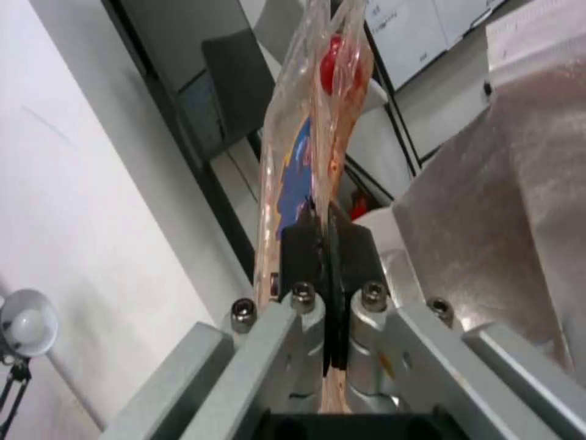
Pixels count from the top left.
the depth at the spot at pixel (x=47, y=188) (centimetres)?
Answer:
Roughly 74.7 centimetres
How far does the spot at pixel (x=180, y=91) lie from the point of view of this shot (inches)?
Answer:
Roughly 27.4 inches
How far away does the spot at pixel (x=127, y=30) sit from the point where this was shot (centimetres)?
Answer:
Roughly 63.4 centimetres
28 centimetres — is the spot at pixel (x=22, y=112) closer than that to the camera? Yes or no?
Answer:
No
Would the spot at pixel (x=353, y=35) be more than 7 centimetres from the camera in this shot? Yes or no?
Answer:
Yes
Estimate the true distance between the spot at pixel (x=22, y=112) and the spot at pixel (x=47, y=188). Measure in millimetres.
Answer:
Roughly 140 millimetres
